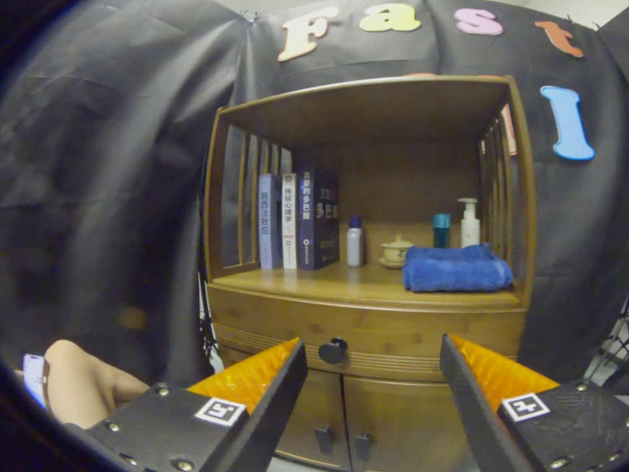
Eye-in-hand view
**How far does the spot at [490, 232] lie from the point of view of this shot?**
approx. 50.4 cm

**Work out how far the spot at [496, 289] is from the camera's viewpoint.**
approx. 33.7 cm

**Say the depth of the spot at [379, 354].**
approx. 35.4 cm

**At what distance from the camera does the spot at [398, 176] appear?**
approx. 68.2 cm

